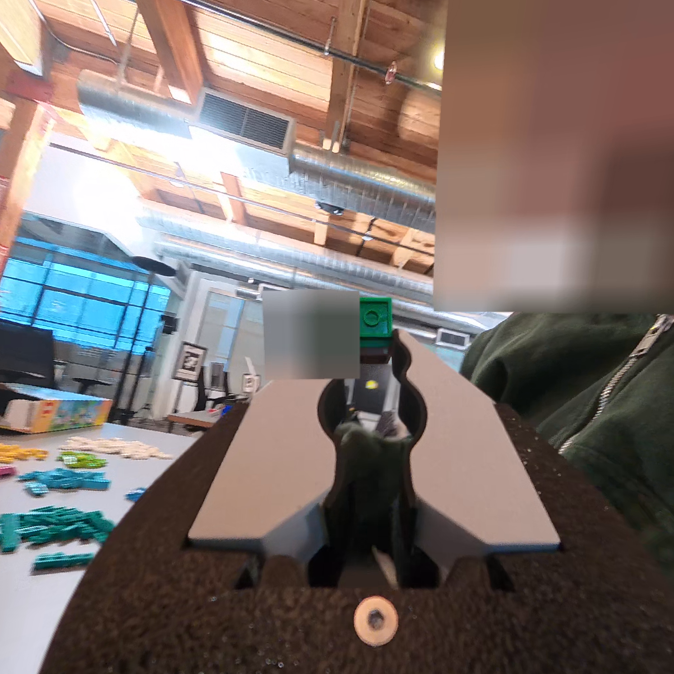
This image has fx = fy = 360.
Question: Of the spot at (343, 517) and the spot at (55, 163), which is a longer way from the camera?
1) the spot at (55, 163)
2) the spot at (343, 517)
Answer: 1

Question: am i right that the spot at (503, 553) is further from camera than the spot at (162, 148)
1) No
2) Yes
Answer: 1

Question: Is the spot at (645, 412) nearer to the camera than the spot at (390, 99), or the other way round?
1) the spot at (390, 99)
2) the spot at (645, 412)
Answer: 2

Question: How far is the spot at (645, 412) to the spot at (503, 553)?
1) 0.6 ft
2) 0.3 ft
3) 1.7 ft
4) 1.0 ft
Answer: 1

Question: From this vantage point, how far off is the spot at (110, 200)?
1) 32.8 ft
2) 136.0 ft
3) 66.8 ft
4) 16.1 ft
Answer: 4

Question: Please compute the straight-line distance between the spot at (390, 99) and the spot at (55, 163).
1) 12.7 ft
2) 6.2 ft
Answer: 1

